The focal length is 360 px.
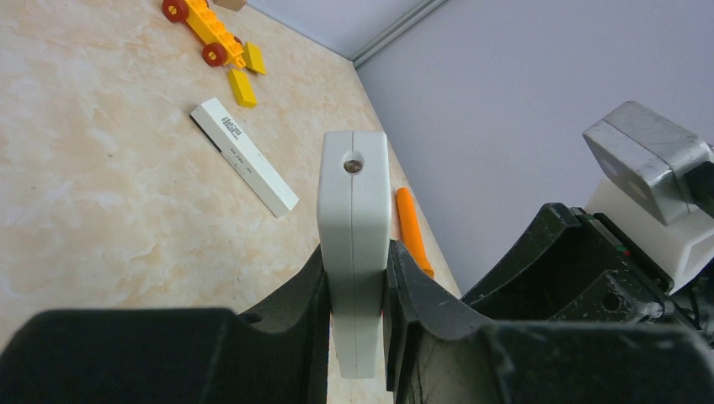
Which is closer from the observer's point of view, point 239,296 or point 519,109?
point 239,296

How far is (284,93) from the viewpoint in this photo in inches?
22.82

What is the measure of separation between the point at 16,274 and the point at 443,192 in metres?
0.784

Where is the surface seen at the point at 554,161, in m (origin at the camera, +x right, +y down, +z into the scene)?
(0.407, -0.087, 0.769)

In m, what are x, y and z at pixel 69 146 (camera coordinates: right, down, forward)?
(-0.229, -0.044, 0.281)

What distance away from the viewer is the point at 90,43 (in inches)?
13.23

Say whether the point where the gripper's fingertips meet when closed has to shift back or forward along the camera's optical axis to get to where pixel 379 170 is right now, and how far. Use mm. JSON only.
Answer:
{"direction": "back", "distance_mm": 47}

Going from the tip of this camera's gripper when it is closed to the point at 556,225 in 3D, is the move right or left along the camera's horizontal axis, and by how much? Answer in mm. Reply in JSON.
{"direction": "right", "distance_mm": 102}

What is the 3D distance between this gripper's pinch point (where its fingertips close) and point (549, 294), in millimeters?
130

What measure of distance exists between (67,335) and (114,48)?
424 millimetres

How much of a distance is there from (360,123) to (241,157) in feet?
1.391

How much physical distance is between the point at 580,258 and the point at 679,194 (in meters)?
0.059

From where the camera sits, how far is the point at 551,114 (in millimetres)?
768

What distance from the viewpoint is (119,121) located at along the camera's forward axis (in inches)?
12.78

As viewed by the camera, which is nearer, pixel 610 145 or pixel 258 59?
pixel 610 145

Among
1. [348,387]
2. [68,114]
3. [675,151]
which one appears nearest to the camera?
[675,151]

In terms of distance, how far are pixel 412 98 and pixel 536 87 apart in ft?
0.931

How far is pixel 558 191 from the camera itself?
76.9cm

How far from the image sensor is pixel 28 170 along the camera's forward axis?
25.2 cm

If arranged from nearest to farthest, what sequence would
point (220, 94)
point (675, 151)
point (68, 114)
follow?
point (675, 151) < point (68, 114) < point (220, 94)

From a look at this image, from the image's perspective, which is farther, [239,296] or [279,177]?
[279,177]

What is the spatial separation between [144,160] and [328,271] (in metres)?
0.294

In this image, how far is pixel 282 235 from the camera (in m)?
0.433

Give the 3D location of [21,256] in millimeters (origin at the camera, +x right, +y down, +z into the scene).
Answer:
(-218, 35, 229)

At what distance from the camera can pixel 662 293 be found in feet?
0.503

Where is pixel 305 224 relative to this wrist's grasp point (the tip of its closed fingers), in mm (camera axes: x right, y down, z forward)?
(-76, 10, 328)

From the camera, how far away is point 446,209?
2.909ft
